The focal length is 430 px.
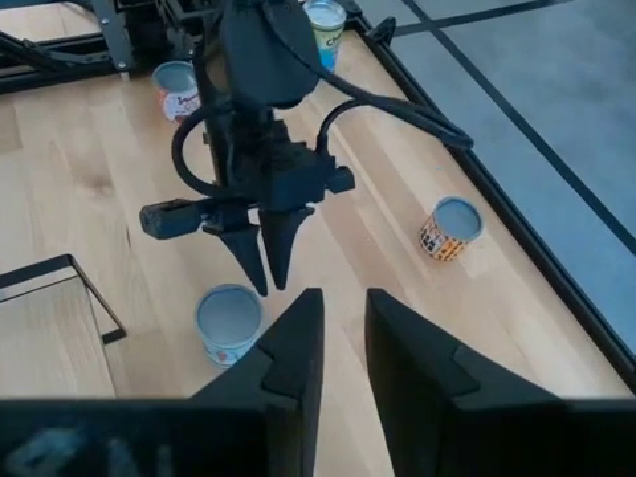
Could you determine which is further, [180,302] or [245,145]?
[180,302]

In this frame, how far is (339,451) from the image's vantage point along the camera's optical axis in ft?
1.438

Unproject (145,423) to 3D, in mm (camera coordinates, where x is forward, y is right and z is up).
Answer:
(34, -14, -15)

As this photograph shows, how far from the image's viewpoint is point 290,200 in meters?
0.325

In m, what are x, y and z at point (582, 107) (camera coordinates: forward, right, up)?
(2.206, 1.347, 0.665)

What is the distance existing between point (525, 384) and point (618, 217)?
86.54 inches

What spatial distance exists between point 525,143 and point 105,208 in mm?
1958

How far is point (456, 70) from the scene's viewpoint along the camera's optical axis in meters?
2.200

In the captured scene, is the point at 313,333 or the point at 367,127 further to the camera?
the point at 367,127

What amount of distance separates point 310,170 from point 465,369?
0.253 m

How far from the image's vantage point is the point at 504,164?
75.17 inches

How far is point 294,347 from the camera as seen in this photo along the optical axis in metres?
0.071

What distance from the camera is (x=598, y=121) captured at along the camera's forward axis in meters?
2.168

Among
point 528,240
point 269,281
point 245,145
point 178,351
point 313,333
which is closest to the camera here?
point 313,333

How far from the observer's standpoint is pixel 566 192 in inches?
74.38

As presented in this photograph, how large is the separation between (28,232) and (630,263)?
2.036m

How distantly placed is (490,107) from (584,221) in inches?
26.99

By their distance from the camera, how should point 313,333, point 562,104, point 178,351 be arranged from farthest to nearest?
point 562,104 > point 178,351 > point 313,333

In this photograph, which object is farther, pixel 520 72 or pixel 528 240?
pixel 520 72

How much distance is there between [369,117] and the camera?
2.250 ft

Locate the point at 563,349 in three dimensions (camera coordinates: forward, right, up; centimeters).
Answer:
(53.9, 30.6, -13.8)

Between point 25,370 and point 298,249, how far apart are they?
1.050 ft

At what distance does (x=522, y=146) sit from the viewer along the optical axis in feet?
6.532
